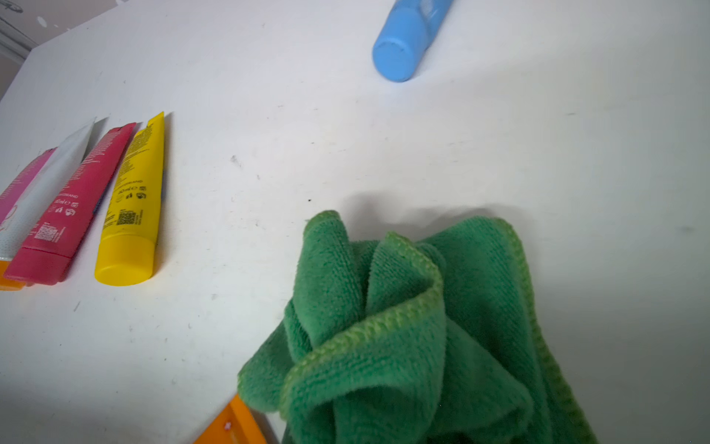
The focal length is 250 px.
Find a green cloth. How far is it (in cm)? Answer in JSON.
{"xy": [398, 293], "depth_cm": 7.1}
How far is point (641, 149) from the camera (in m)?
0.096
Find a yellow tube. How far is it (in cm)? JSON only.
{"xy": [129, 235], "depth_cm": 15.3}
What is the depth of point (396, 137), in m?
0.130
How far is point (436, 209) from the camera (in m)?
0.116
